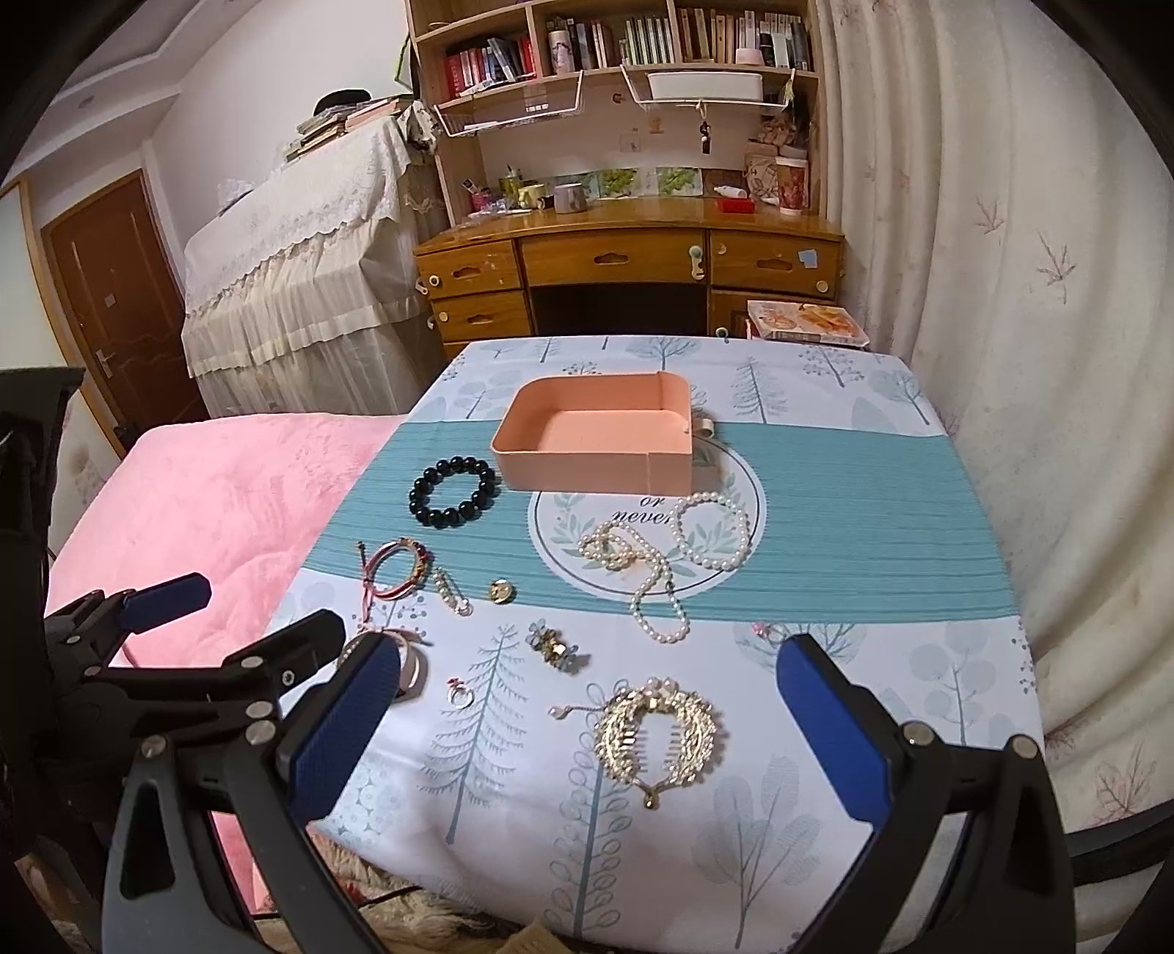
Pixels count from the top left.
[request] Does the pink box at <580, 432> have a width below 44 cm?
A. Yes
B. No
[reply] A
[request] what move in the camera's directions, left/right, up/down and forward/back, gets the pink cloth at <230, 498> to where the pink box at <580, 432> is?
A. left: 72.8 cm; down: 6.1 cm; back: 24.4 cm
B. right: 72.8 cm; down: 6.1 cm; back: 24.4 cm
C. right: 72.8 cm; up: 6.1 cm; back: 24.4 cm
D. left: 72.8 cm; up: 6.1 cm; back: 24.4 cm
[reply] C
